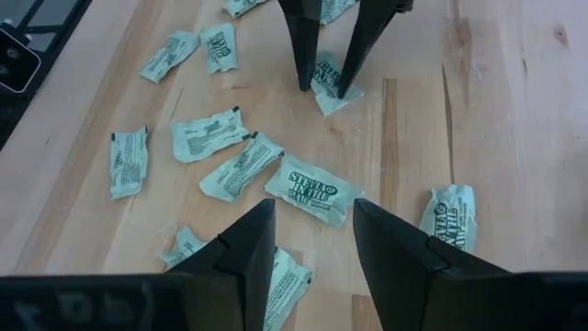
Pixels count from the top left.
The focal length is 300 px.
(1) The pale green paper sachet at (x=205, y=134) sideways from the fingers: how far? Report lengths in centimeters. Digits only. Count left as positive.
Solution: +7.7
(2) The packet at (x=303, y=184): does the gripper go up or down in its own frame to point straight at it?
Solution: down
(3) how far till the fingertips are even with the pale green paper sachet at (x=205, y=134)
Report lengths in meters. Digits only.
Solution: 0.125
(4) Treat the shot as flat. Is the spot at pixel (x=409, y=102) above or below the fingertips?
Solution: above
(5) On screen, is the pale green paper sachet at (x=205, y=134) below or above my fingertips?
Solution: above
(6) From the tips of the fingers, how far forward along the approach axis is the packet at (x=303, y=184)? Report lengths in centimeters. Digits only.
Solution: 8.4
